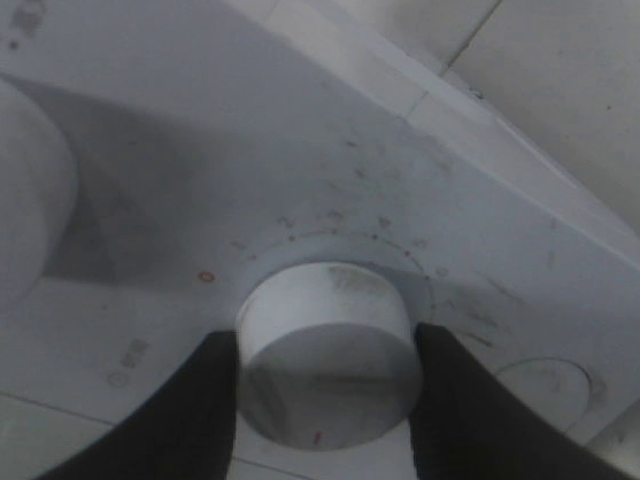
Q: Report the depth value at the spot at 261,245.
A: 11.2cm.
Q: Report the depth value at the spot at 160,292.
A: 11.4cm.
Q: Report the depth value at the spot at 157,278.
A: 11.3cm.
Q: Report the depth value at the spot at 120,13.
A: 8.6cm.
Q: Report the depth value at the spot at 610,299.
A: 13.4cm.
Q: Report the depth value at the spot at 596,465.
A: 7.2cm.
